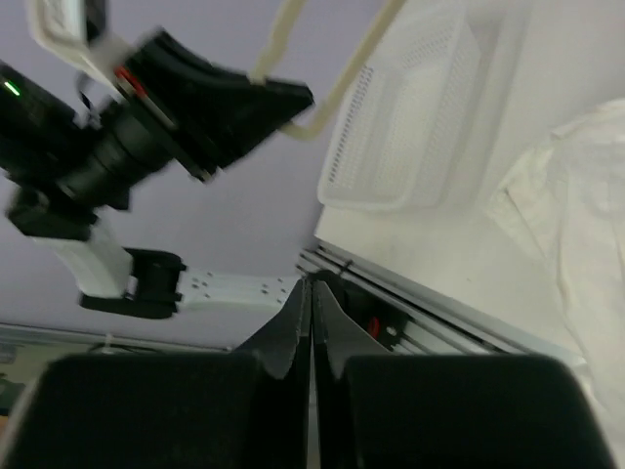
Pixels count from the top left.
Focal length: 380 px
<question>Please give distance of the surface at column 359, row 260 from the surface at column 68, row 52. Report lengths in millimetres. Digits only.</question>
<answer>613</answer>
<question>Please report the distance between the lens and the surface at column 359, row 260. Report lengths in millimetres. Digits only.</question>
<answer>775</answer>
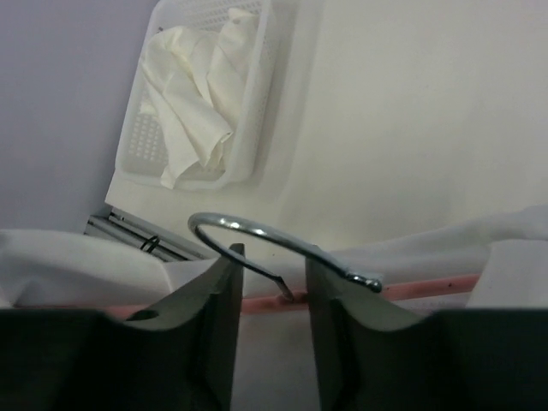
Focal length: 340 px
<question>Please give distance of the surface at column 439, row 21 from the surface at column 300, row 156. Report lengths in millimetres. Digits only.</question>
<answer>272</answer>
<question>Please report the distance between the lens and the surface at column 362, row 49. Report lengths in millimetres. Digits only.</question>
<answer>516</answer>
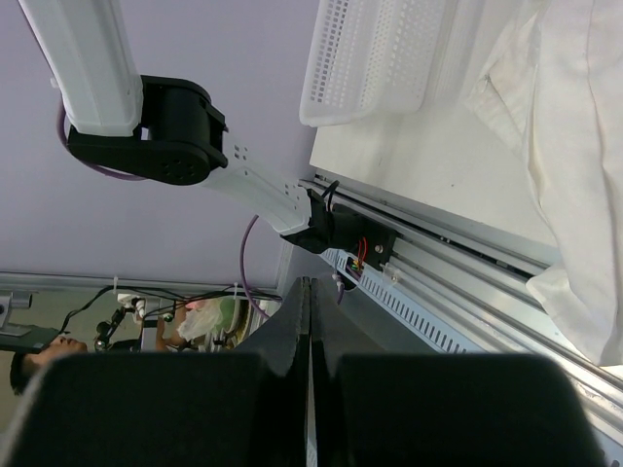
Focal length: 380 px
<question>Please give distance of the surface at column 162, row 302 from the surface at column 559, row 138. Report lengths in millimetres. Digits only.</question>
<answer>806</answer>
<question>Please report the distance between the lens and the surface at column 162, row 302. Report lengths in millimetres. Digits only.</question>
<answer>856</answer>
